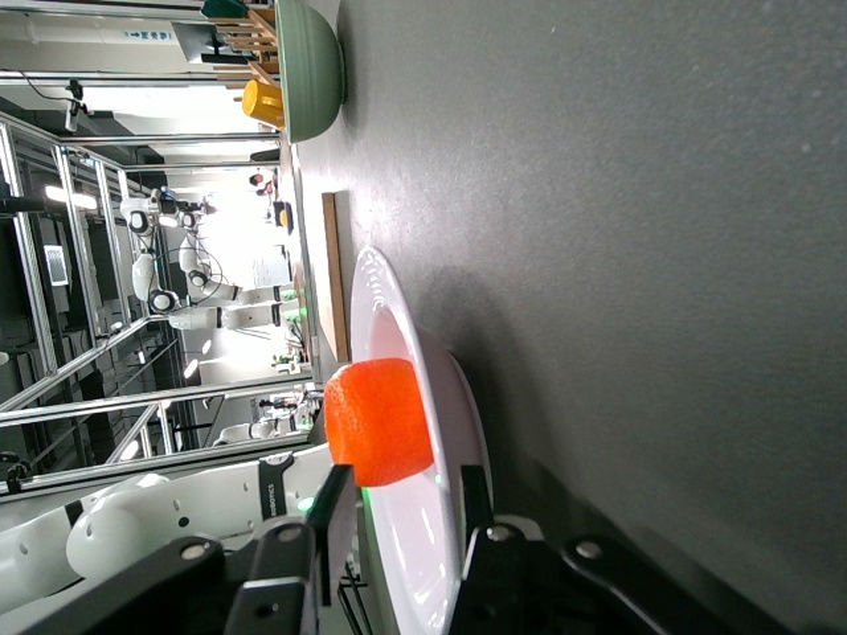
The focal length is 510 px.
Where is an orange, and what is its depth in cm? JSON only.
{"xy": [383, 421], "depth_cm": 20.7}
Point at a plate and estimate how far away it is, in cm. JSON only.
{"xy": [428, 562], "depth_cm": 27.8}
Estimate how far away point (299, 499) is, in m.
0.79
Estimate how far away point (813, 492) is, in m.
0.08
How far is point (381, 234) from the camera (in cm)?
39.6
